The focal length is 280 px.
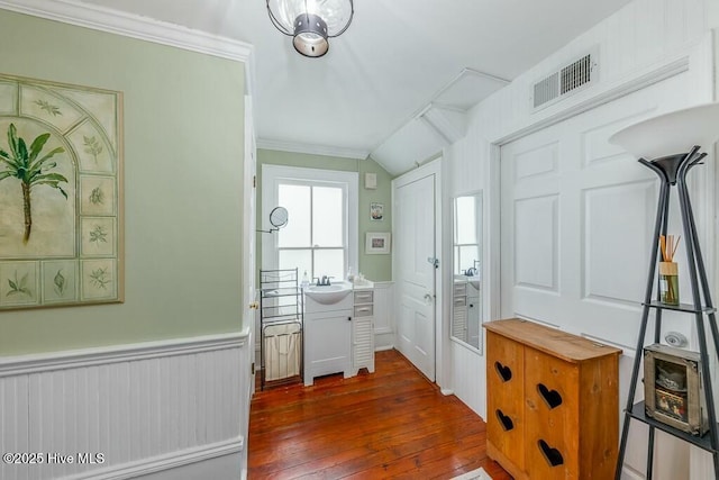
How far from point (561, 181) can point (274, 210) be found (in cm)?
239

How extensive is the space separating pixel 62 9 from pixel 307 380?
9.52ft

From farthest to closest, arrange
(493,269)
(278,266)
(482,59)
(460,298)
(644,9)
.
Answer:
(278,266)
(460,298)
(493,269)
(482,59)
(644,9)

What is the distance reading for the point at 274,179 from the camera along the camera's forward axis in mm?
3080

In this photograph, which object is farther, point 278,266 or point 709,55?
point 278,266

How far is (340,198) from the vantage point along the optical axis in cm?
341

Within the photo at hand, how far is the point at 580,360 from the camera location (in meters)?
1.26

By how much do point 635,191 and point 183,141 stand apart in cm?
228

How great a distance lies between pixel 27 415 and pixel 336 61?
92.0 inches

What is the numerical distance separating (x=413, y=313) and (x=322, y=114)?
2221mm

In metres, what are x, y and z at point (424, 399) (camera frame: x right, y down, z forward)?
(0.56, 1.38, 2.47)

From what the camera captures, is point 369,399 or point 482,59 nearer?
point 482,59

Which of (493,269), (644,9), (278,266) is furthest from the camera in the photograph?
(278,266)

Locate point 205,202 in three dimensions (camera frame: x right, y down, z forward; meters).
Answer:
(-0.84, -0.20, 1.55)

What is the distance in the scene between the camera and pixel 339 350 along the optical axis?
9.39 ft

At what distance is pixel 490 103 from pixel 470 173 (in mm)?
523

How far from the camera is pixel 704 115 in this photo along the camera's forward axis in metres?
0.90

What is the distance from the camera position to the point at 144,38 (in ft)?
4.68

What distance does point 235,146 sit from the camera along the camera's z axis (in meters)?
1.62

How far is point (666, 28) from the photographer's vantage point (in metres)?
1.21

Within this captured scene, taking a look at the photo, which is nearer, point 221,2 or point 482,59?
point 221,2

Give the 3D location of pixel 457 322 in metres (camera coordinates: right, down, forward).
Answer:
(0.86, 0.72, 2.50)

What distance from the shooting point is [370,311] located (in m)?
3.03
